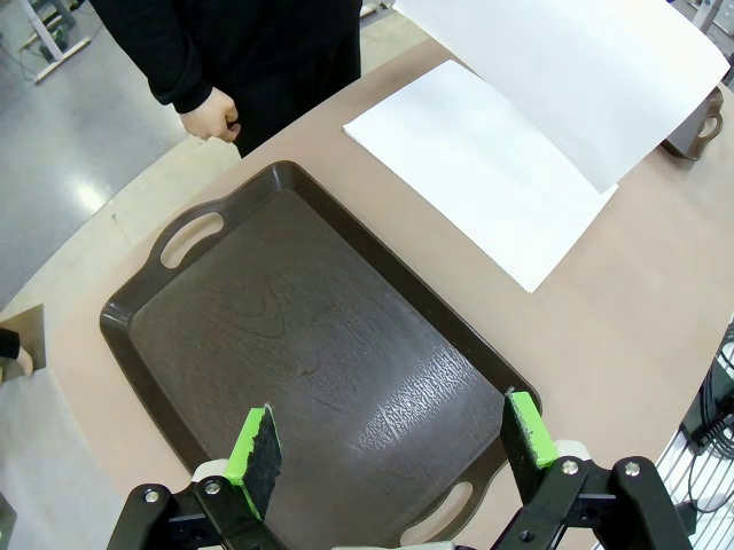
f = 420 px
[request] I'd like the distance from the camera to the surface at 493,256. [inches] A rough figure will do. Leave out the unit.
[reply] 17
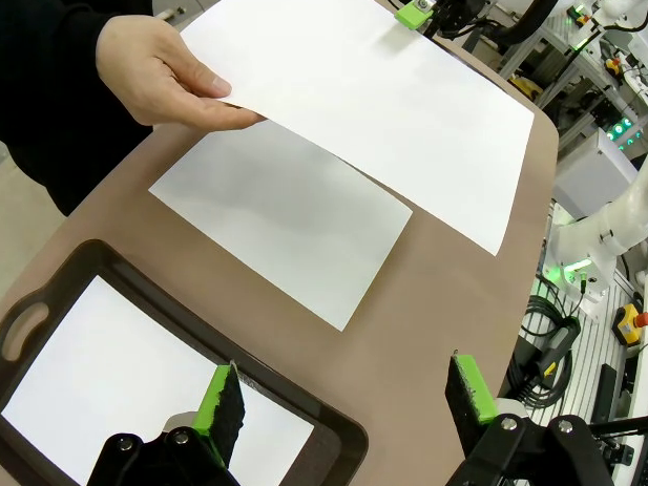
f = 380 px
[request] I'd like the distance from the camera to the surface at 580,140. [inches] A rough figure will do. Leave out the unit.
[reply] 86
